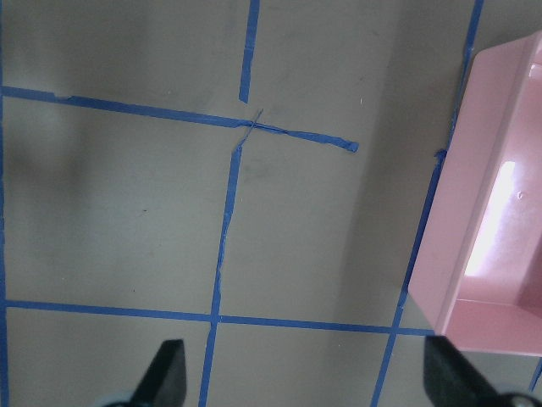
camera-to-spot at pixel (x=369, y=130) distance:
17.3 inches
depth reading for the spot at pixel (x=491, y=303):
20.4 inches
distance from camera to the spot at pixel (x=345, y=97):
16.8 inches
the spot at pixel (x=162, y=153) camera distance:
16.6 inches
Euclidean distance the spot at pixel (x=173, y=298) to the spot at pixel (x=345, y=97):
12.0 inches
